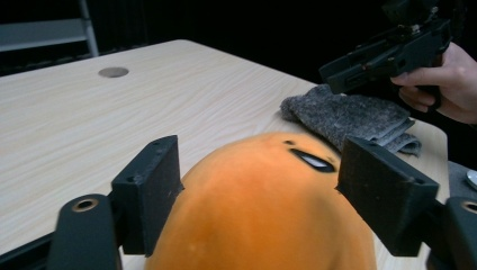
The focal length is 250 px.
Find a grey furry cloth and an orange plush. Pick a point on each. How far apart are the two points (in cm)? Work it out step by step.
Grey furry cloth: pixel (339, 115), depth ≈ 33.0 cm
Orange plush: pixel (262, 216), depth ≈ 9.5 cm
Gap across the image ≈ 14.0 cm
Depth gap = 33.0 - 9.5 = 23.5 cm
Distance = sqrt(gap across the image^2 + depth gap^2) = sqrt(14.0^2 + 23.5^2) = 27.4 cm
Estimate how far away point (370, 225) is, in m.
0.083
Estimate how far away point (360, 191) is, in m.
0.087
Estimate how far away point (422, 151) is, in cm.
33.8
